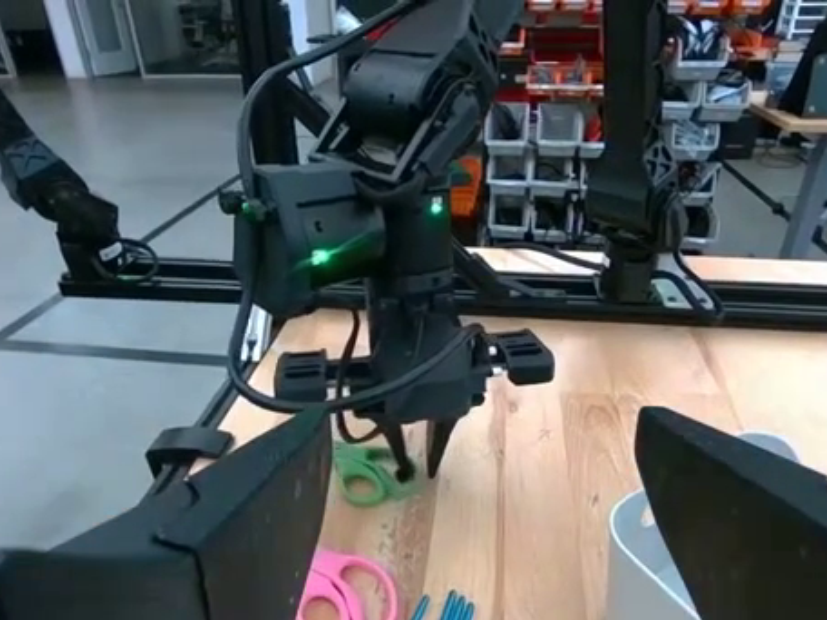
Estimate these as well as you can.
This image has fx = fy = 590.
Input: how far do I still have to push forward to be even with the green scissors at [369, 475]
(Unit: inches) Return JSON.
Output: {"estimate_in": 10.2}
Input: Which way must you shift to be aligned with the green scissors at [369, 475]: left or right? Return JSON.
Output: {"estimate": "left"}
